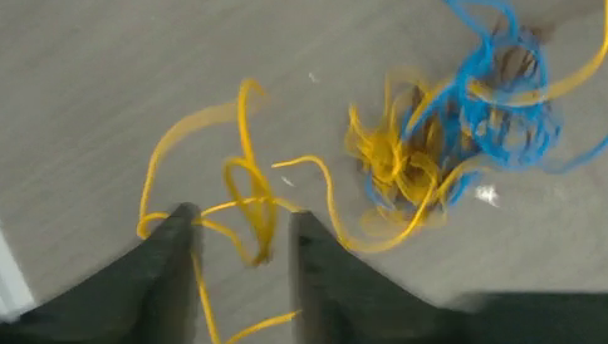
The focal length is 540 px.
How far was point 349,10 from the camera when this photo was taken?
34.4 cm

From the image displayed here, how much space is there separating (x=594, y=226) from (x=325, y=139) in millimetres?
160

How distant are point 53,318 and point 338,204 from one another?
0.287 m

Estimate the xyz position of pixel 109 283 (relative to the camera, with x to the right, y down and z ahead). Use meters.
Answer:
(-0.032, 0.019, 0.089)

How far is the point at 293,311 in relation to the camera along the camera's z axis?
0.361 meters

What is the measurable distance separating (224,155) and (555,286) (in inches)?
8.50

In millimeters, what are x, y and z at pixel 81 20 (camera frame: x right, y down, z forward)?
(-165, -112, 383)

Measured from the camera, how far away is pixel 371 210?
13.68 inches

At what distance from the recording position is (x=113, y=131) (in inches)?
15.04

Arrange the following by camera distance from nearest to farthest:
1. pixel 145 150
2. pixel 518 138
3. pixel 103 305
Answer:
pixel 103 305 → pixel 518 138 → pixel 145 150

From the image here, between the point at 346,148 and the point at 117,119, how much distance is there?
0.166 metres

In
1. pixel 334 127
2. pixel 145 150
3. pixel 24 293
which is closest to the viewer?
pixel 334 127

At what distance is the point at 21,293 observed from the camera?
1.336 feet

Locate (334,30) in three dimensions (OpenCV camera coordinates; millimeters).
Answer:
(19, -90, 346)

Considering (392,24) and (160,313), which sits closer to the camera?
(160,313)

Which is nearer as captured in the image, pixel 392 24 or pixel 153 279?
pixel 153 279

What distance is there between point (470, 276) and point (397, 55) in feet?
0.461

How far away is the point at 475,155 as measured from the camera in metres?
0.333

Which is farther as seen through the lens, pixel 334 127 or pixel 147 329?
pixel 334 127

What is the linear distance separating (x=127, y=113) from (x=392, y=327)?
345 mm

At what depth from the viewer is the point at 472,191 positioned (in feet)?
1.099

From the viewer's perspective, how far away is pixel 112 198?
1.262 ft

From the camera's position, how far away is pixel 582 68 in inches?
12.58
